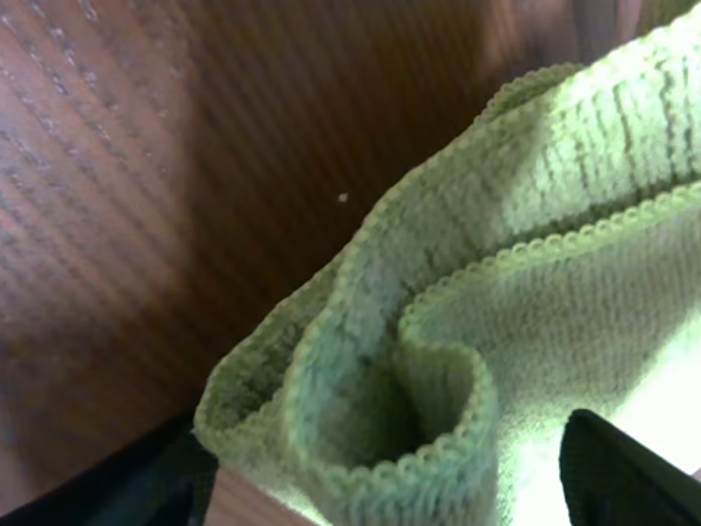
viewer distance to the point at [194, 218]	8.6 cm
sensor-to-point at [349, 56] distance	9.0 cm
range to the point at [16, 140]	7.0 cm
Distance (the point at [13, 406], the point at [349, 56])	8.4 cm
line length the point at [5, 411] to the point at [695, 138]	12.0 cm
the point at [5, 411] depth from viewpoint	8.1 cm
